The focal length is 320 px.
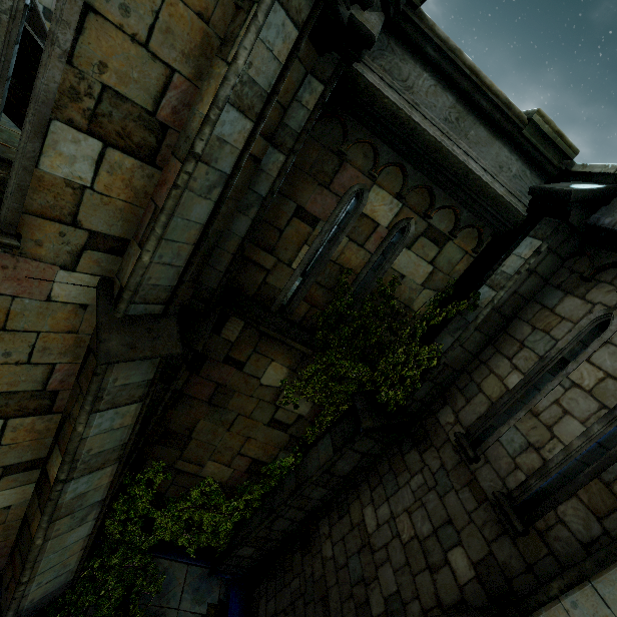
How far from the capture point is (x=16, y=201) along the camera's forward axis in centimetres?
279

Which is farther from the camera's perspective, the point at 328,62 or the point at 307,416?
the point at 307,416

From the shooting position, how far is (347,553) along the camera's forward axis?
5391 millimetres

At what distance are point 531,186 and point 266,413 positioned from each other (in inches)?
233

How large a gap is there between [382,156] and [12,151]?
598 cm

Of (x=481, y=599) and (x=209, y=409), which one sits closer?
(x=481, y=599)

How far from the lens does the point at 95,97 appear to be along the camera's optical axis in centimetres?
270

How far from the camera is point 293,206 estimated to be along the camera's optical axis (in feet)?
16.2

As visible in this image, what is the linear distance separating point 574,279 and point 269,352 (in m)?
4.80

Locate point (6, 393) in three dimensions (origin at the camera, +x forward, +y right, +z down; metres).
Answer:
(3.74, -3.50, 0.98)

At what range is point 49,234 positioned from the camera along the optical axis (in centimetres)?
312

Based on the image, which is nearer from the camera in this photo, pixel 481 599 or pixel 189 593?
pixel 481 599

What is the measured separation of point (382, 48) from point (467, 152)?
1.81m

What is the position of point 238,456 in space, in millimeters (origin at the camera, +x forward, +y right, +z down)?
(6642, -1439, 3069)

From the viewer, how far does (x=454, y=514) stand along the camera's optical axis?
14.1 ft

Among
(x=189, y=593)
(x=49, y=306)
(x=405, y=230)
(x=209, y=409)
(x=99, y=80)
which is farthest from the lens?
(x=189, y=593)

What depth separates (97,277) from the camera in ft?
12.0

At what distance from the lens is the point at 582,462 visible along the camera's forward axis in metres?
3.55

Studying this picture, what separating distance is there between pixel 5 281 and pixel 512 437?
601 cm

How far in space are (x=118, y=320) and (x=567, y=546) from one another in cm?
534

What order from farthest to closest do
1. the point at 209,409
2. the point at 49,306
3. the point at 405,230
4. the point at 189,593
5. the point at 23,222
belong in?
the point at 189,593 → the point at 209,409 → the point at 405,230 → the point at 49,306 → the point at 23,222

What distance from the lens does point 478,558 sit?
12.5ft

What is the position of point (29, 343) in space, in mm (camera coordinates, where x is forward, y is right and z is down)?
(3591, -3098, 387)
